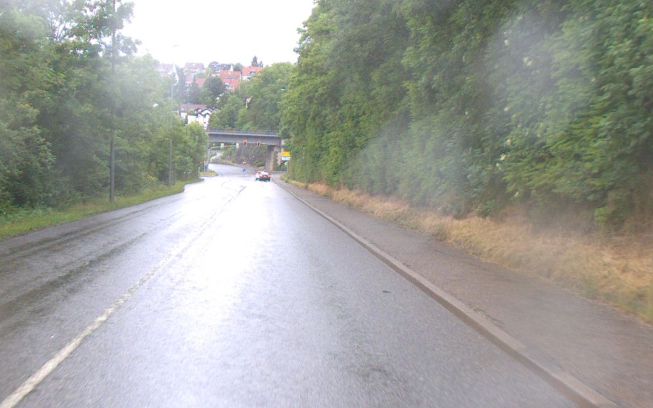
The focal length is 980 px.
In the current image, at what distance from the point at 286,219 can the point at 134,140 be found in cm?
2337

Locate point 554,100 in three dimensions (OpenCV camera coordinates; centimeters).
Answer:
(414, -181, 1789)

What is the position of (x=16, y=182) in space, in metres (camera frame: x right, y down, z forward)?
(-10.24, -0.67, 31.84)

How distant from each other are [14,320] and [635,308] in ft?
23.0

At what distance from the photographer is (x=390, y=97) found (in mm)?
38565

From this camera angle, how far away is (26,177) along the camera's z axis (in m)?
32.3

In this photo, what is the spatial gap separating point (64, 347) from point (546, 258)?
9.56m

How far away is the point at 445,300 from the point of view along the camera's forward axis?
1168 cm

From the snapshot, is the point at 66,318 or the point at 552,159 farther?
the point at 552,159

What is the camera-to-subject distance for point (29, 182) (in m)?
32.3

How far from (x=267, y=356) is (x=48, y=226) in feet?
60.4

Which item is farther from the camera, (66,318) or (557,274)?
(557,274)

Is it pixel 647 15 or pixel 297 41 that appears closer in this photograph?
pixel 647 15

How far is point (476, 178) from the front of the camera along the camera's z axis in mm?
22039

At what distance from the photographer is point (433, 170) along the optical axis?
30.5 meters

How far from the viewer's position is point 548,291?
12888mm

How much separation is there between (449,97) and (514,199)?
6539 mm

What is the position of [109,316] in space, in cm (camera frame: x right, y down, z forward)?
(-233, 115, 1043)

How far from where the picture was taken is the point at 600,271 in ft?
44.9

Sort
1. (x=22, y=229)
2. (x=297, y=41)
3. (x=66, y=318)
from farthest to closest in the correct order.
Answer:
(x=297, y=41), (x=22, y=229), (x=66, y=318)

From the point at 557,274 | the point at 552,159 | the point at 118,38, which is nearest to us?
the point at 557,274

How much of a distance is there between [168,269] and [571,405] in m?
9.61

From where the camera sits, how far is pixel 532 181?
1813cm
